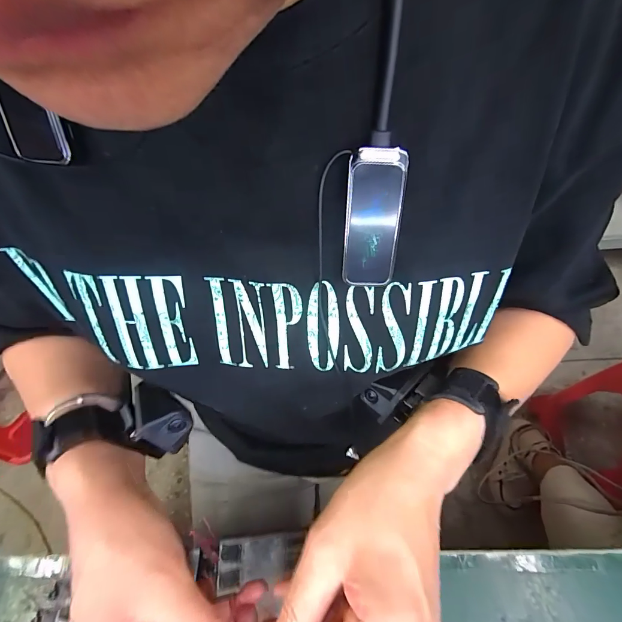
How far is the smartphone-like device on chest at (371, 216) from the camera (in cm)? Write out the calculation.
Edges: (380, 147), (367, 286)
Physical span ≈ 6.8 cm
Span in the image = √((380 − 367)² + (286 − 147)²) = 140 px
Focal length ≈ 350 px
Depth = focal length × physical span ÷ span in the image = 350 × 6.8 ÷ 140 = 17.0 cm
